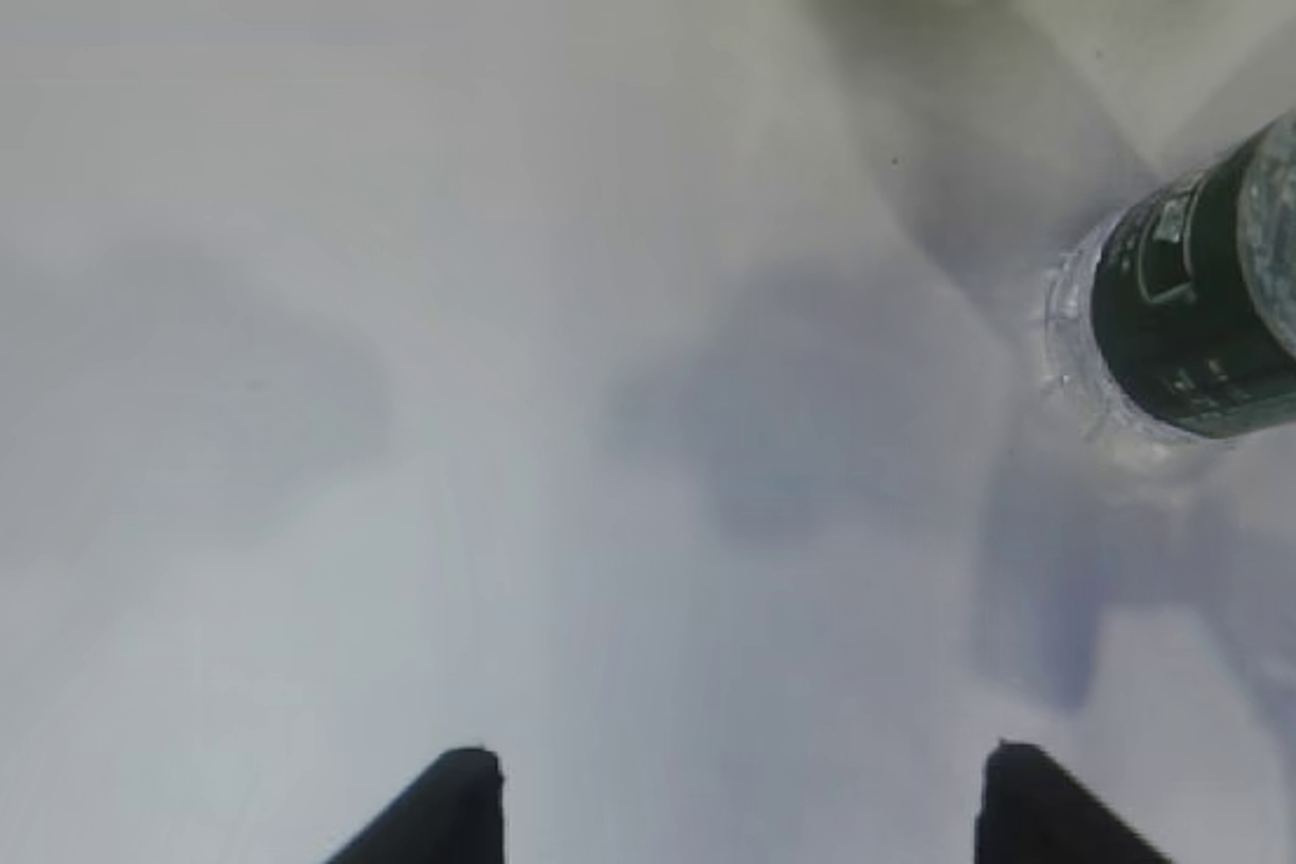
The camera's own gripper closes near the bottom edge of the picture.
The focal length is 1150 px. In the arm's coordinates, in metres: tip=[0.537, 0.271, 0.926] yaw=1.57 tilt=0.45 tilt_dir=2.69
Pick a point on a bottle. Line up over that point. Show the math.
Bottle: at (1292, 282)
Where the gripper would land: (605, 688)
Error right in the picture ≈ 0.103 m
Error up in the picture ≈ 0.075 m
Picture right, in the arm's axes = (cos(yaw), sin(yaw)) = (cos(1.57), sin(1.57)) = (0.001, 1.000)
Picture up, in the arm's axes = (-sin(yaw), cos(yaw)) = (-1.000, 0.001)
Move = error right · picture right + error up · picture up = 0.103 · (0.001, 1.000) + 0.075 · (-1.000, 0.001) = (-0.075, 0.103) m
New position = tip + move = (0.537, 0.271) + (-0.075, 0.103) = (0.462, 0.374) m
Length of the move = √((-0.075)² + 0.103²) = 0.127 m
Lined up already (within 0.02 m)? 0.127 ≥ 0.02, so no
